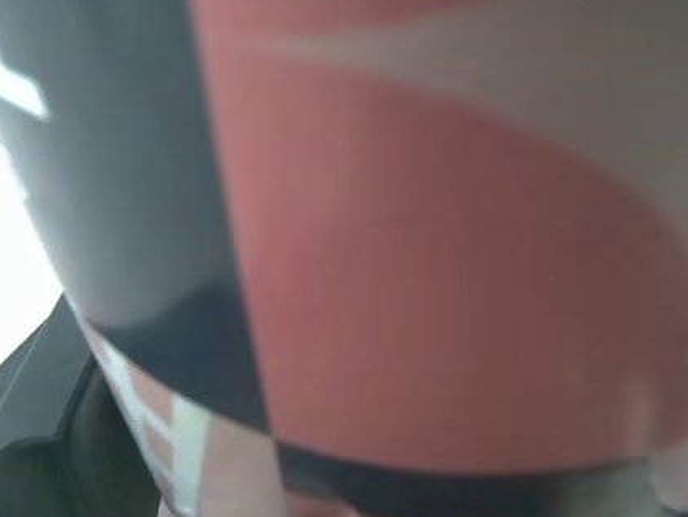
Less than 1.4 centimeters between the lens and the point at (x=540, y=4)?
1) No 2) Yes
1
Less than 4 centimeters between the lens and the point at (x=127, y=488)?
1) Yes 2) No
2
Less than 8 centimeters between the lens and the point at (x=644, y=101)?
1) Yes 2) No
1
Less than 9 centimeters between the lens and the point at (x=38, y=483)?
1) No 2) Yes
2
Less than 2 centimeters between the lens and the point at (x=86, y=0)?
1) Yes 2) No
2
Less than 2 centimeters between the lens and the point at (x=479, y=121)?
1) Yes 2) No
2
